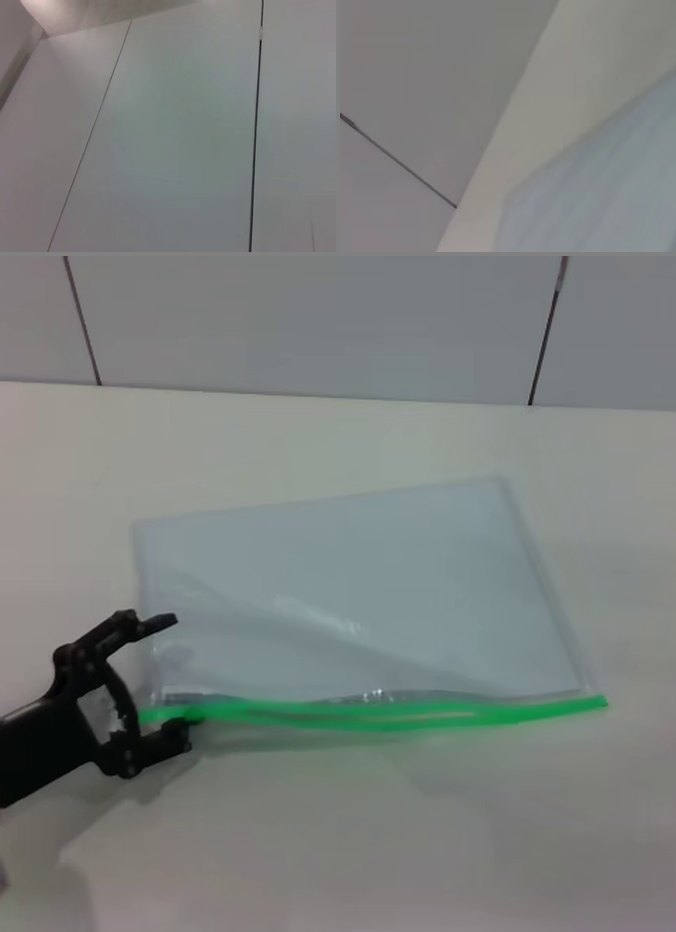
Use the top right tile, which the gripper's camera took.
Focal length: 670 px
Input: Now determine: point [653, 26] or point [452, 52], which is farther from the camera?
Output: point [452, 52]
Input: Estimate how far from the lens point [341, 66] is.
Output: 583 mm
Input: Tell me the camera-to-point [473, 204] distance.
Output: 578 mm
